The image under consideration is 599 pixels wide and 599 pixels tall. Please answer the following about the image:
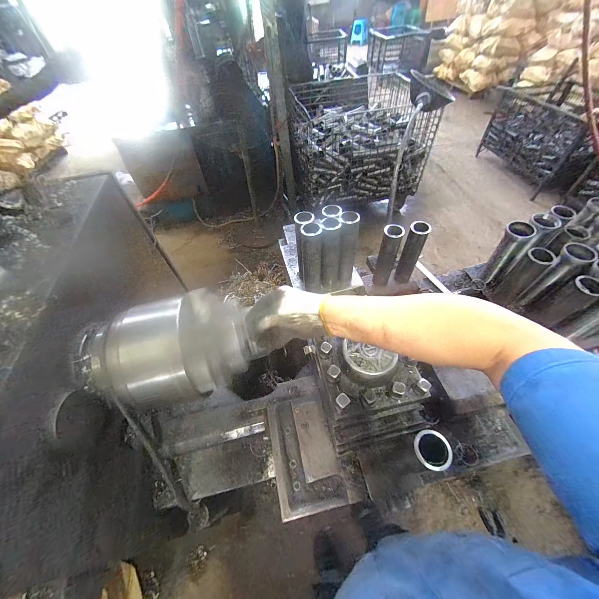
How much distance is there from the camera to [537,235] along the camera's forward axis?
601mm

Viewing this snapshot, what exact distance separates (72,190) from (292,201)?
1854 millimetres

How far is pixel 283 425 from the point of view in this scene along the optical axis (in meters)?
0.541

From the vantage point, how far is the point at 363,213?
2.166m

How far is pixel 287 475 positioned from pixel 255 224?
1.912 m

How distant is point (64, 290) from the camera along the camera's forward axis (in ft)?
1.464

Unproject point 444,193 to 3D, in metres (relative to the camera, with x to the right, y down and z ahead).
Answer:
(1.358, -0.995, 2.399)

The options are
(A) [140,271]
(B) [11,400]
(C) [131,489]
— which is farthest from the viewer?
(A) [140,271]

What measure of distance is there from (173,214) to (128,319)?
2075mm

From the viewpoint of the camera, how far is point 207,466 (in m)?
0.576

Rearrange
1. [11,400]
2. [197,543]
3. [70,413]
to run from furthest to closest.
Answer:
[197,543] → [70,413] → [11,400]

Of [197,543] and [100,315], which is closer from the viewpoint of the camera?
[100,315]

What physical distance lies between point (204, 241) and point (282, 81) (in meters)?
1.390

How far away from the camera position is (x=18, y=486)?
0.309 metres

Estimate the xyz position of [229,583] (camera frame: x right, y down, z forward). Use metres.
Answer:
(-0.274, 1.113, 1.003)

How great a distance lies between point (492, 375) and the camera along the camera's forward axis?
27.9 cm

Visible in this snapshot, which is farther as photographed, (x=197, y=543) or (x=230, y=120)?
(x=230, y=120)

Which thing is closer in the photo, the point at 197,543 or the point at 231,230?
the point at 197,543

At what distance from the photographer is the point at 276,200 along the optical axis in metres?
2.253

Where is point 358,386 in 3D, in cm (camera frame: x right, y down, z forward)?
(9.0, 13.4, 39.2)

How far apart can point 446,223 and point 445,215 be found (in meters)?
0.073

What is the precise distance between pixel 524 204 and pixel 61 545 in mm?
3082

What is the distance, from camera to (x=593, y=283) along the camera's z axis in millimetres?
522
